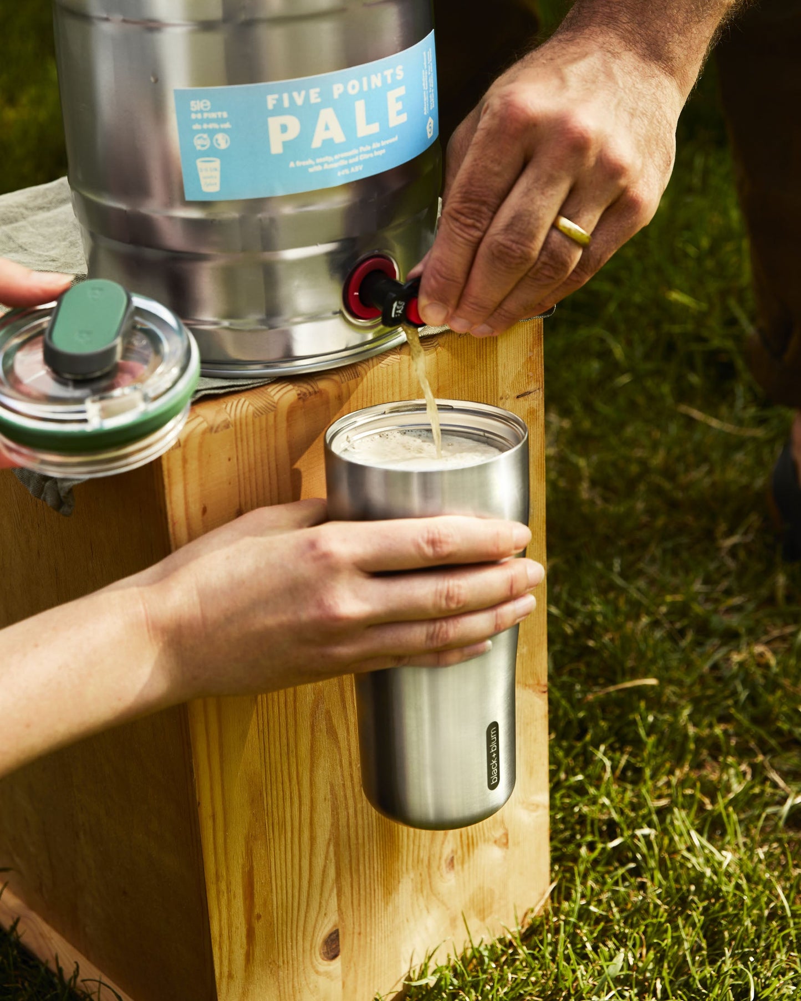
the stainless steel tumbler at (437, 706) broader than 200mm
(yes/no) no
How long do you think the stainless steel tumbler at (437, 706) is? Answer in a sentence. That's around 194mm.
